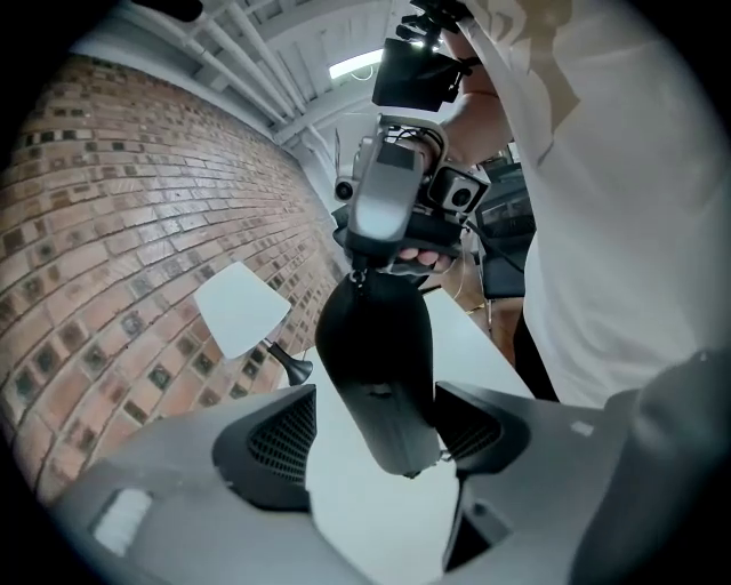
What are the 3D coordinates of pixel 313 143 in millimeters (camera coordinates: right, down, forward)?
(-807, -2166, 1879)

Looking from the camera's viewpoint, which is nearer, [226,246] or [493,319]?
[226,246]

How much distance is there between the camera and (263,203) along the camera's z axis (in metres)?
0.868

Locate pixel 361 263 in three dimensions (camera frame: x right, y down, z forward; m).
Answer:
(-0.004, -0.014, 0.068)

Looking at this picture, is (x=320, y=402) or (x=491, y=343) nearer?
(x=491, y=343)

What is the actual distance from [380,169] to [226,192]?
3.092 feet

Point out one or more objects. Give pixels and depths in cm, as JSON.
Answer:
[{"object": "case", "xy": [377, 353], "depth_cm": 6.6}]

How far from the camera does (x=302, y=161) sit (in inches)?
87.77

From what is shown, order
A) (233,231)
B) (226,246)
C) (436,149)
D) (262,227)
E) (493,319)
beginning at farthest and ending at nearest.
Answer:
(493,319), (262,227), (233,231), (226,246), (436,149)

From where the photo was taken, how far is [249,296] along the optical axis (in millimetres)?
342

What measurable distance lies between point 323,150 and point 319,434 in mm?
3044

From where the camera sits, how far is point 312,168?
230.4cm

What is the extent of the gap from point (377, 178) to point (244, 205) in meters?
0.981

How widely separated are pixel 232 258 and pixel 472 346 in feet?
2.561

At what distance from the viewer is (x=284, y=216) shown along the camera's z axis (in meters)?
1.080

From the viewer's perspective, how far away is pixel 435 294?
500 mm

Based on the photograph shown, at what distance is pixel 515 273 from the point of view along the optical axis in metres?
0.808

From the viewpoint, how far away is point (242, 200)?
0.687 metres
